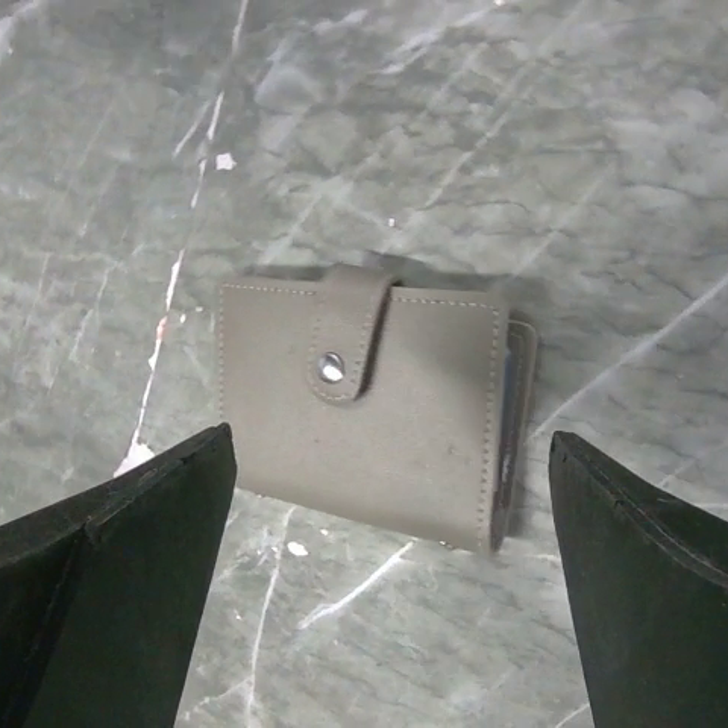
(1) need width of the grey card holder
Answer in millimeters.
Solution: Edge to edge, the grey card holder spans 106 mm.
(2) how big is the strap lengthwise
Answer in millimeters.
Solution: The overall length of the strap works out to 43 mm.
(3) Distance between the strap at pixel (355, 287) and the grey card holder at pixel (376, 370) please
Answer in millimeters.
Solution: In the real scene, the strap at pixel (355, 287) and the grey card holder at pixel (376, 370) are separated by 26 mm, point to point.
